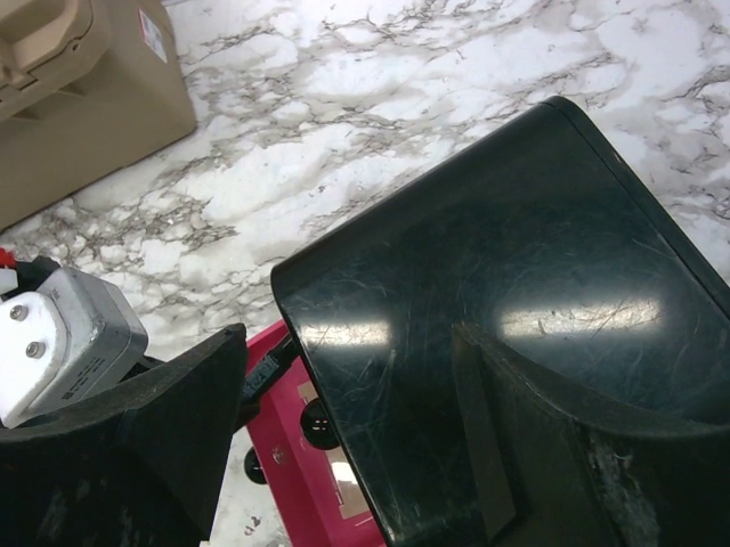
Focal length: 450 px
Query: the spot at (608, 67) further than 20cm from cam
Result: yep
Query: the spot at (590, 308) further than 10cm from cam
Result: yep
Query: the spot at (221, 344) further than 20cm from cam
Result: nope
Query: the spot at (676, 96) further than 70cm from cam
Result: nope
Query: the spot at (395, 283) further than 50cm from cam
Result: nope
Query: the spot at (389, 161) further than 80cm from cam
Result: nope
